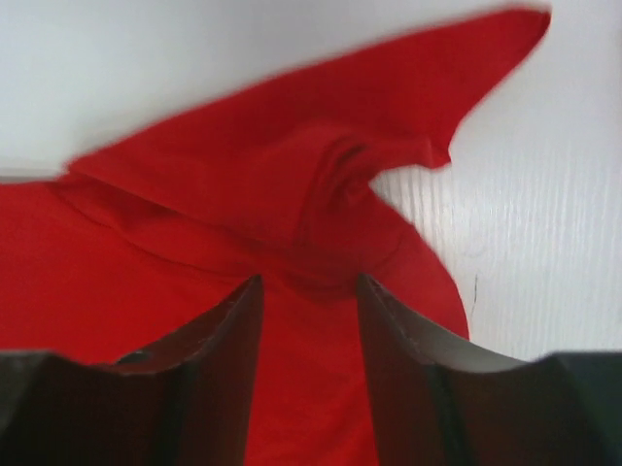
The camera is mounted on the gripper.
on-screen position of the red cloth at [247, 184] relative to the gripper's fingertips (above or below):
above
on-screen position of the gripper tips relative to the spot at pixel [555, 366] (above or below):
above
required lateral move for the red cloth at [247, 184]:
left
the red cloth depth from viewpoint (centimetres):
16.3
